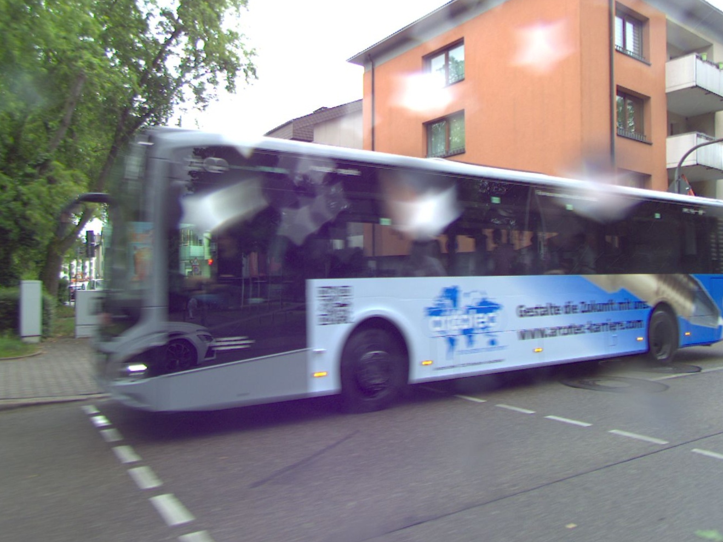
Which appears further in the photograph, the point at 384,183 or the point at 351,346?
the point at 384,183

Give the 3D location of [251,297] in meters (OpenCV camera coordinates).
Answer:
(-1.17, 0.26, 5.66)

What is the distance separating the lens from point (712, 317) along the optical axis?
1064cm

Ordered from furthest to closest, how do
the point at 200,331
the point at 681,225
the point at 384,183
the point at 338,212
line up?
the point at 681,225, the point at 338,212, the point at 384,183, the point at 200,331

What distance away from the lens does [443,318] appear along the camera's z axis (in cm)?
680

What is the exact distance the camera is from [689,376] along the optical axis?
27.1 ft

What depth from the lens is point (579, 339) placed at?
27.1 feet

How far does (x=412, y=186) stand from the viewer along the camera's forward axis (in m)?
6.76

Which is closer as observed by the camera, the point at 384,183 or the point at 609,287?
the point at 384,183

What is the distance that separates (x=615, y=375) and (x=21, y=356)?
32.1ft

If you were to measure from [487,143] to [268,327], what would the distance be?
54.3ft

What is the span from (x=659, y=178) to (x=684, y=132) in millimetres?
1713

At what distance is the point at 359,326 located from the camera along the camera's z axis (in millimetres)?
6071

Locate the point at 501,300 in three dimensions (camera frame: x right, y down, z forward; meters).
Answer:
(1.88, 0.37, 7.41)

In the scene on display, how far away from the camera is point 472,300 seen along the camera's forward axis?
7.11 metres

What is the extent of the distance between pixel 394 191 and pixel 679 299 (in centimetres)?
638

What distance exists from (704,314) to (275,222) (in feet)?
28.8

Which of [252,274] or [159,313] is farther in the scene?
[252,274]

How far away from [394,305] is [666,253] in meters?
7.65

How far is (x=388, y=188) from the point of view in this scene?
21.7 feet

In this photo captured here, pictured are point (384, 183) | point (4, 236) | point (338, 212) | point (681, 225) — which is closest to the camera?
point (384, 183)

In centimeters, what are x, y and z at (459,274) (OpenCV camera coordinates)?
(123, 4, 696)

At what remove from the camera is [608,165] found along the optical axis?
61.0 ft
